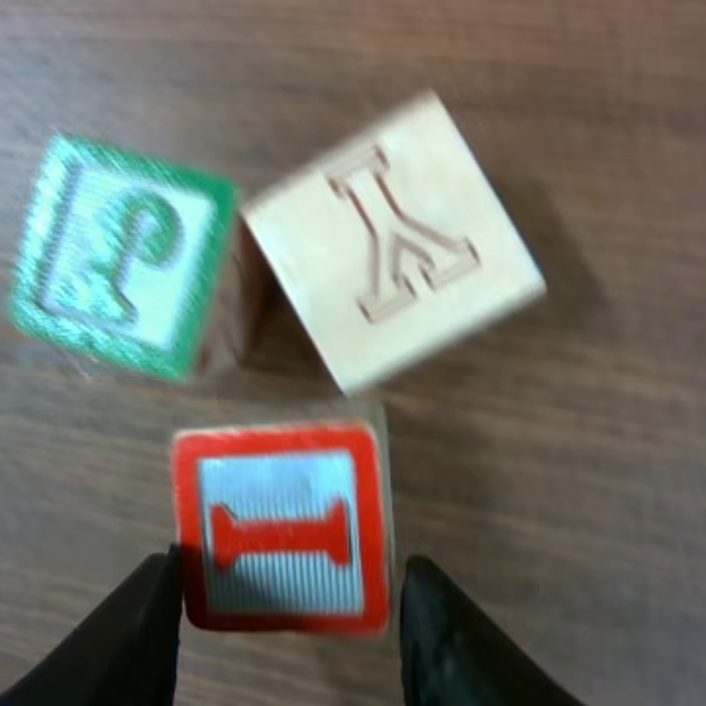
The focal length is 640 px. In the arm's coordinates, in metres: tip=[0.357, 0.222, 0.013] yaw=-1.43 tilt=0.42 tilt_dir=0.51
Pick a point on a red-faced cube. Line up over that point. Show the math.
Red-faced cube: at (281, 487)
Spot straight below the gripper: (288, 584)
Offset right in the image ≈ 0.000 m
Offset up in the image ≈ 0.015 m
Image right, in the arm's axes = (cos(yaw), sin(yaw)) = (cos(-1.43), sin(-1.43)) = (0.140, -0.990)
Image up, in the arm's axes = (-sin(yaw), cos(yaw)) = (0.990, 0.140)
Move = offset right × image right + offset up × image up = 0.000 × (0.140, -0.990) + 0.015 × (0.990, 0.140) = (0.015, 0.002) m
Target = tip + move = (0.357, 0.222) + (0.015, 0.002) = (0.372, 0.224) m
Distance to move = √(0.015² + 0.002²) = 0.015 m
Lined up to begin with (within 0.02 m)? 0.015 < 0.02, so yes
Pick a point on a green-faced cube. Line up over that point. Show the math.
Green-faced cube: at (132, 214)
Spot straight below the gripper: (288, 584)
Offset right in the image ≈ -0.022 m
Offset up in the image ≈ 0.054 m
Image right, in the arm's axes = (cos(yaw), sin(yaw)) = (cos(-1.43), sin(-1.43)) = (0.140, -0.990)
Image up, in the arm's axes = (-sin(yaw), cos(yaw)) = (0.990, 0.140)
Move = offset right × image right + offset up × image up = -0.022 × (0.140, -0.990) + 0.054 × (0.990, 0.140) = (0.050, 0.029) m
Target = tip + move = (0.357, 0.222) + (0.050, 0.029) = (0.407, 0.251) m
Distance to move = √(0.050² + 0.029²) = 0.058 m
Lined up to begin with (within 0.02 m)? 0.058 ≥ 0.02, so no
